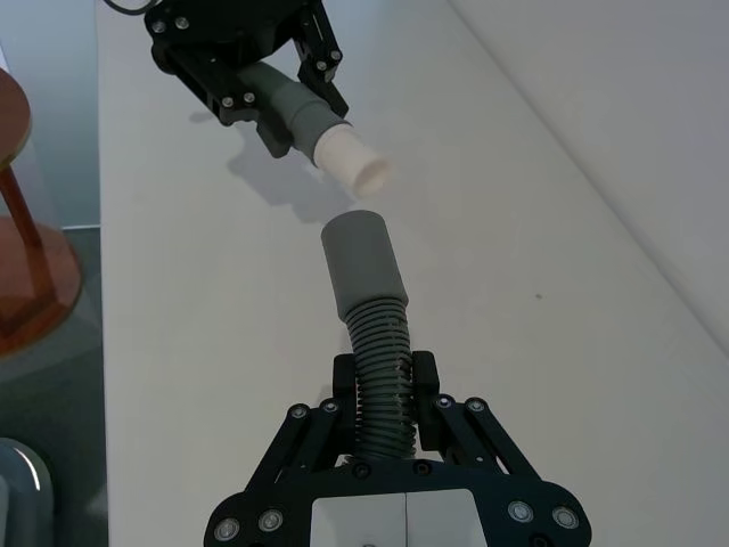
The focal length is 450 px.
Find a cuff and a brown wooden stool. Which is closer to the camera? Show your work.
Cuff: pixel (359, 266), depth ≈ 16.3 cm
Brown wooden stool: pixel (29, 218), depth ≈ 102.9 cm
Depths: 16.3 < 102.9
Closer to the camera: cuff
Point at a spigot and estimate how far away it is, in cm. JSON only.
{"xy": [354, 163], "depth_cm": 19.9}
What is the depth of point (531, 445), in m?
0.29
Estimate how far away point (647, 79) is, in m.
0.41
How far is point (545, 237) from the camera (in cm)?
39.7
